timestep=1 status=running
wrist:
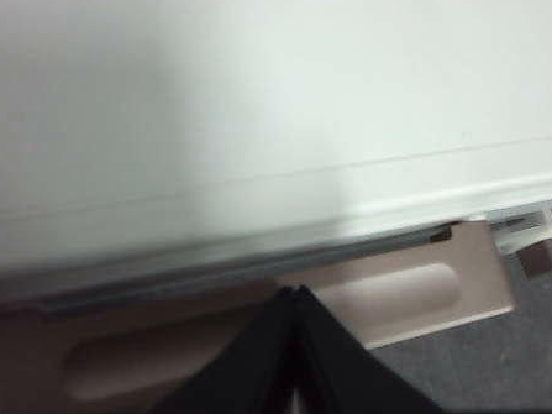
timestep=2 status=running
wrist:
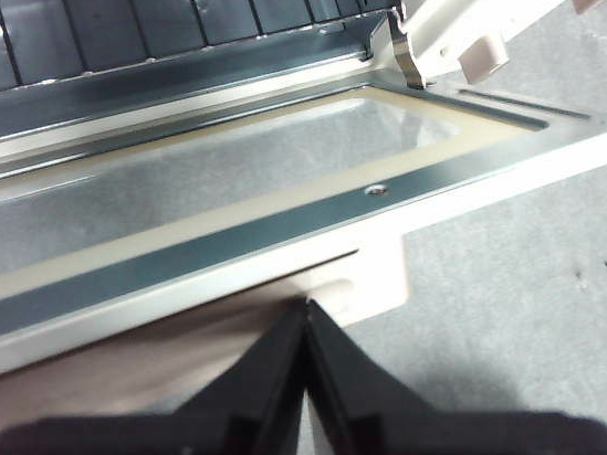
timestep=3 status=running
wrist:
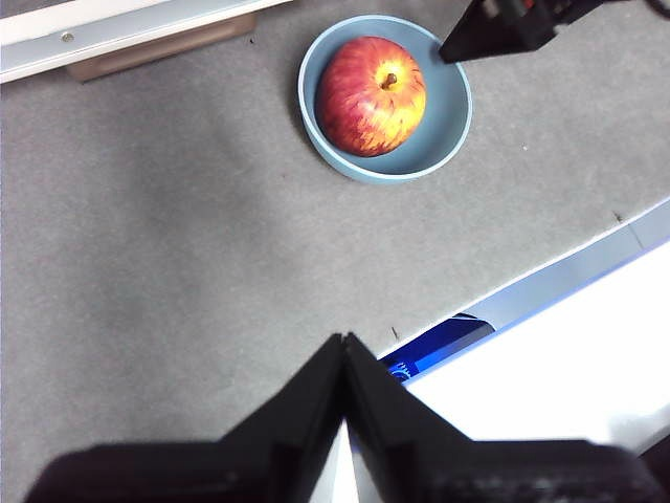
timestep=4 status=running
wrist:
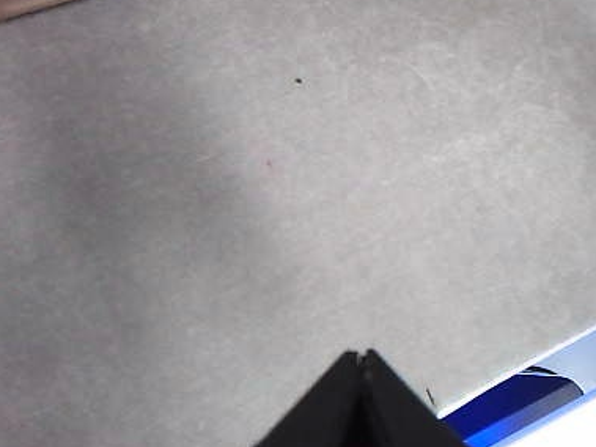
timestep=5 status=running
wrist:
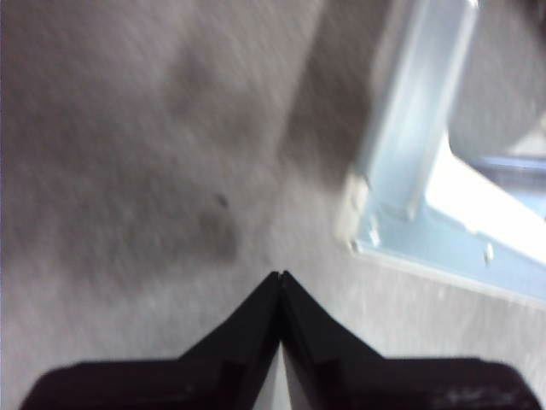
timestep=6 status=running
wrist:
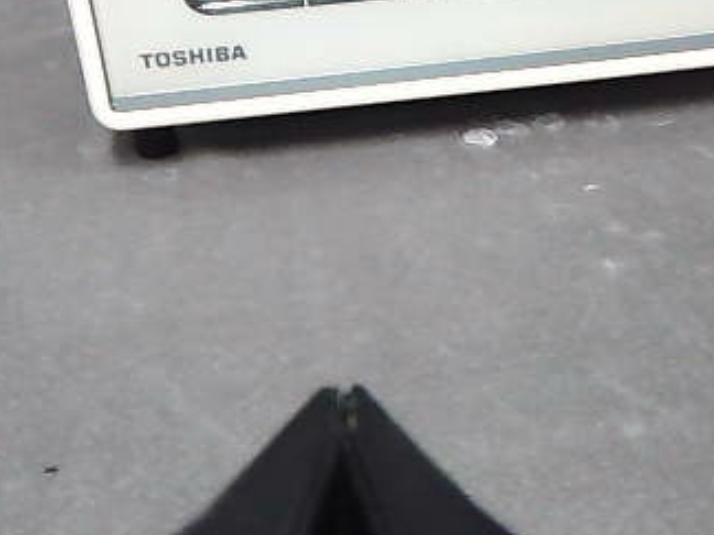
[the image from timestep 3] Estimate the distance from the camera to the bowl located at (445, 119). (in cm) 33.6
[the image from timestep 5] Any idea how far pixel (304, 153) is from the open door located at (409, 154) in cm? 4.0
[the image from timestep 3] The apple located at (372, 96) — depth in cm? 30.5
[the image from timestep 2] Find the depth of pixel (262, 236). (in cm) 12.1
